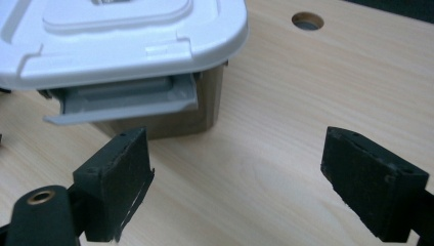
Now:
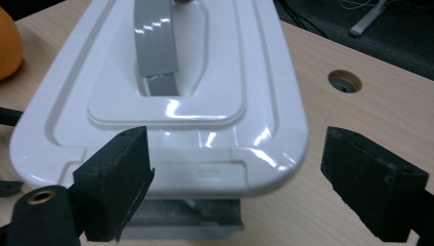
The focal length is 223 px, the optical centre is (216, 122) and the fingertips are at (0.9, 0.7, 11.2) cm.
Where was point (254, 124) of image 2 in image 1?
[201, 17]
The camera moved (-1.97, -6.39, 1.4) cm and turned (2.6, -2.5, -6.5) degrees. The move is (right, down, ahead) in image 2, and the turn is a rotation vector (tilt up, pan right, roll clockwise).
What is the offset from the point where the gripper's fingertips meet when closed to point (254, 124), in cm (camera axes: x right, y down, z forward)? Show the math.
Match in image 1: (201, 17)
Lens distortion: small
Corrected for the turn = (201, 17) rotated by (-2.6, 2.5, 6.5) degrees = (222, 29)
Disparity in y = 29 − 124 = -95 px
Pixels from centre = 29 − 122 = -93 px
Depth = (focal length × move down − pixels from centre × move ahead) / disparity = (223 × (-6.39) − (-93) × 1.4) / (-95) = (-1424.97 − (-130.2)) / (-95) = -1294.77 / (-95) = 13.6 cm
Right of the camera = (x − centre x) × depth / focal length = (254 − 216) × 13.6 / 223 = 2.3 cm
Down from the camera = (y − centre y) × depth / focal length = (124 − 122) × 13.6 / 223 = 0.1 cm
Offset = (right, down, depth) − fingertips = (2.3, 0.1, 13.6) − (0.9, 0.7, 11.2) = (1.4, -0.6, 2.4) cm
Between the fingers? no
